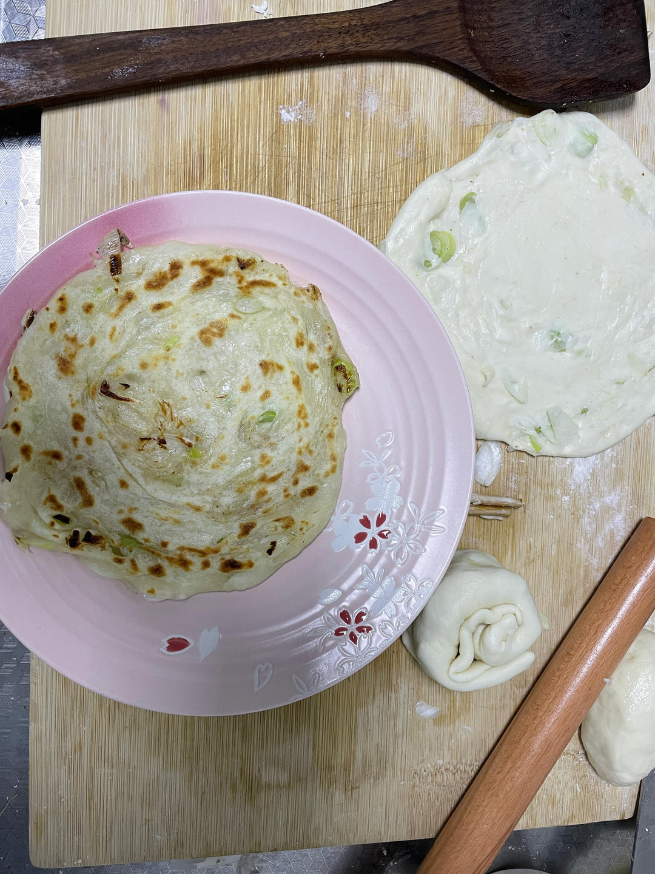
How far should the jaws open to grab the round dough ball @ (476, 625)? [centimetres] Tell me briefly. Best guess: 6.6 cm.
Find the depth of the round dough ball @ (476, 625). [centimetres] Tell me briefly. 37.8 cm from the camera.
